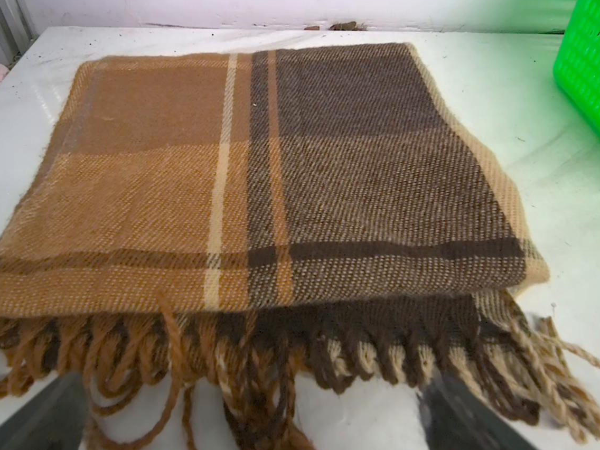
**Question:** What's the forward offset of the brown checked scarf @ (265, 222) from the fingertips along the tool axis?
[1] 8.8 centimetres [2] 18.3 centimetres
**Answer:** 1

